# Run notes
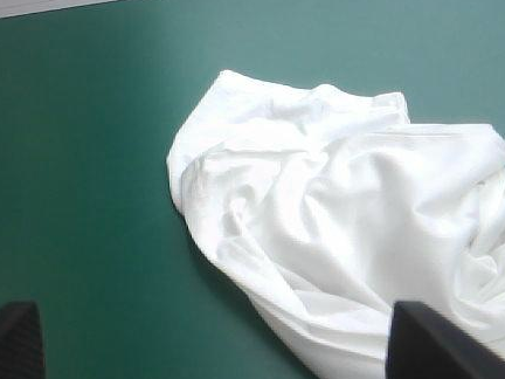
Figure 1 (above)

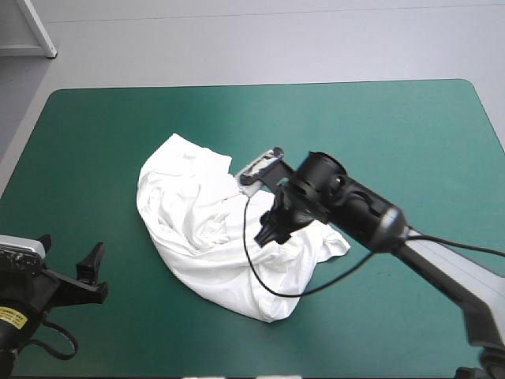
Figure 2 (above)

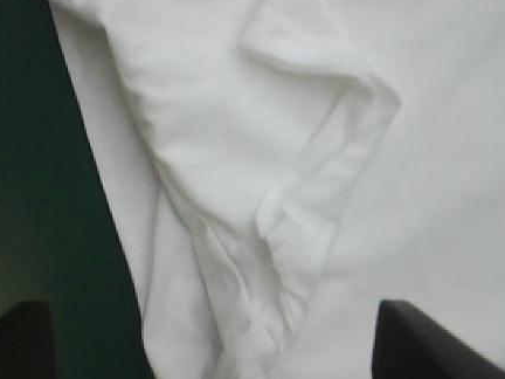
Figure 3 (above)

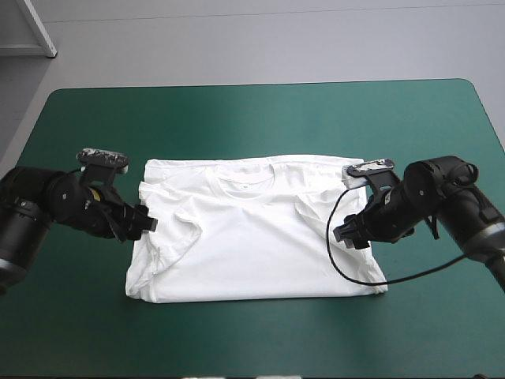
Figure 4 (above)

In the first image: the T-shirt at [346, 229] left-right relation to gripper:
Right.
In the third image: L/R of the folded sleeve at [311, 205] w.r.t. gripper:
Right.
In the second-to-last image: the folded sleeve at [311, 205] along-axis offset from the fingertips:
16.3 centimetres.
